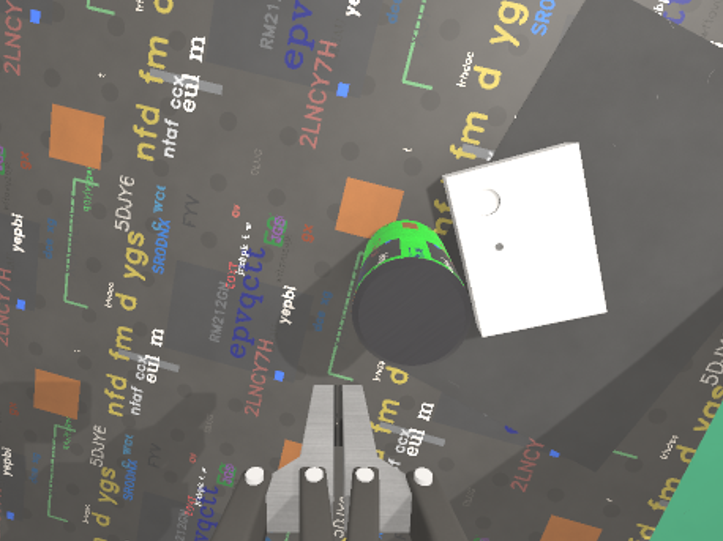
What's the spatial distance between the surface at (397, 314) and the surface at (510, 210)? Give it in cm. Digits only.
13.6
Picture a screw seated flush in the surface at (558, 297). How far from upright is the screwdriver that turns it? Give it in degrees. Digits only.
0
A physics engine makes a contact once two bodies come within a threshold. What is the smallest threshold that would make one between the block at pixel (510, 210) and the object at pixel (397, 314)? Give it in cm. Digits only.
1.2
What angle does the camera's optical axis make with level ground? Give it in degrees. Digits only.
73
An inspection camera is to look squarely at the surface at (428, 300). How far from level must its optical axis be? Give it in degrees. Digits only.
90
